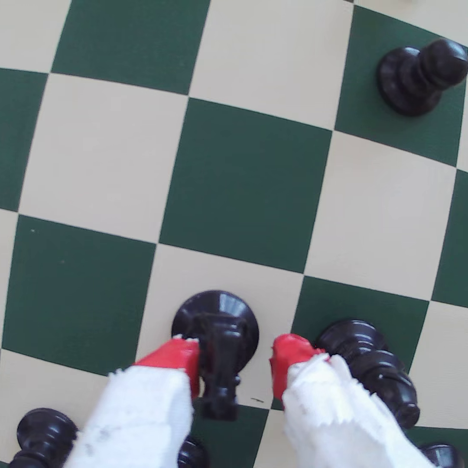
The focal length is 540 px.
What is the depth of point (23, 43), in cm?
12.3
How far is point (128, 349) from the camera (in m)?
0.13
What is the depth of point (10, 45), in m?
0.12
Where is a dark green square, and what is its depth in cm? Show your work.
Pixel: (245, 184)
Edge pixels: (173, 170), (318, 201)
Apparent size = sqrt((318 - 173)**2 + (201 - 170)**2) = 148 px
Real size ~ 3.6 cm
Depth = focal length * real size / apparent size = 540 * 3.6 / 148 = 13.1 cm
